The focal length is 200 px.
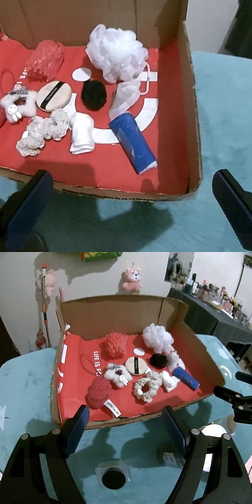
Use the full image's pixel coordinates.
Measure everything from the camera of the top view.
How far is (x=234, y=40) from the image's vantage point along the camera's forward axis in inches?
39.20

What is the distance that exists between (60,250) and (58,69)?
26.9 cm

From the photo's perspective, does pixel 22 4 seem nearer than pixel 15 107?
No

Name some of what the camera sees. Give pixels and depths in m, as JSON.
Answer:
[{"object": "coral sponge", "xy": [45, 59], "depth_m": 0.263}, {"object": "black scrunchie", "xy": [93, 95], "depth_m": 0.244}, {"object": "white bath pouf", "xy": [117, 52], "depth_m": 0.242}, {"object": "round beige puff", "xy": [54, 96], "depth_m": 0.261}, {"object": "white fluffy bunny charm", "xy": [17, 106], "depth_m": 0.244}, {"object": "white roll", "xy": [82, 138], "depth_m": 0.219}]

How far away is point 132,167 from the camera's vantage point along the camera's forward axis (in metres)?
0.219

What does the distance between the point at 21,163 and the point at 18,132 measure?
5.0cm

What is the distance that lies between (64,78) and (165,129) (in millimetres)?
180

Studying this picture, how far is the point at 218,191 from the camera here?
97 millimetres

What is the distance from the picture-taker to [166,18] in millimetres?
273

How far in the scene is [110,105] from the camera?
256mm

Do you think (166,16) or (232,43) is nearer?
(166,16)

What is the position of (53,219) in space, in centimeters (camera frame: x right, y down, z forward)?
(-8.2, 10.7, 19.3)

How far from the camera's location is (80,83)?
0.291 metres

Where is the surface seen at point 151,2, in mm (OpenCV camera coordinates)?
(38, -189, 252)

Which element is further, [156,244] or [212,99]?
[212,99]

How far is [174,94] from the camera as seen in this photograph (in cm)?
25.2

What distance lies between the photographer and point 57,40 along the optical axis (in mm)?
335

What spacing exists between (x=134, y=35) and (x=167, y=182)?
208 mm
